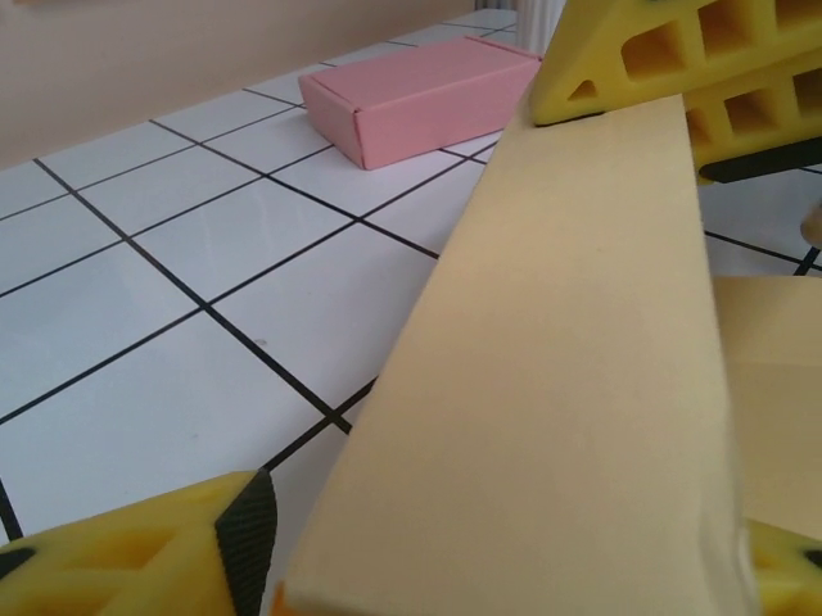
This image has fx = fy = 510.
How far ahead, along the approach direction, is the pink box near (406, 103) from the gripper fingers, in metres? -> 0.288
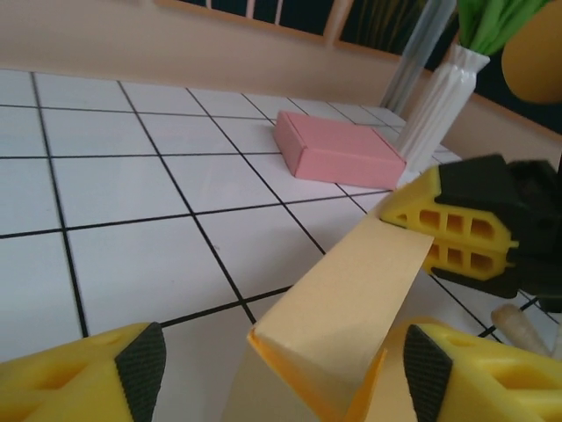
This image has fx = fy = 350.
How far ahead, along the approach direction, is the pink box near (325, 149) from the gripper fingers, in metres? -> 0.331
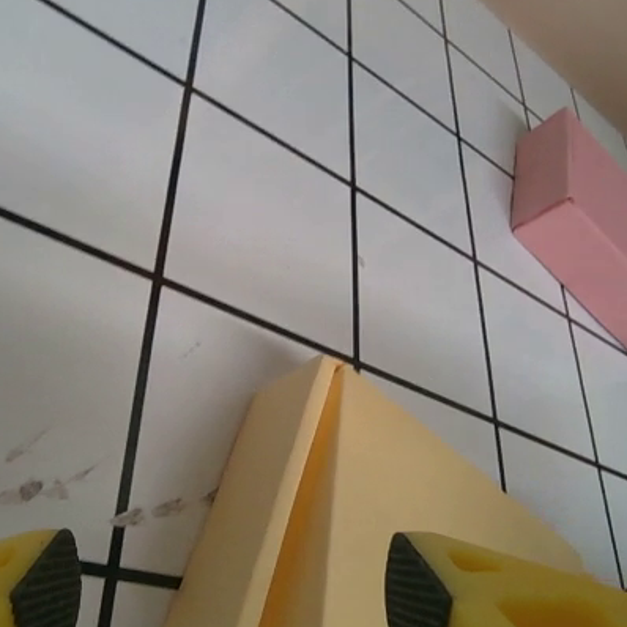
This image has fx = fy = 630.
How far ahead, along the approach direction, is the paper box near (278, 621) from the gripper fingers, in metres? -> 0.038
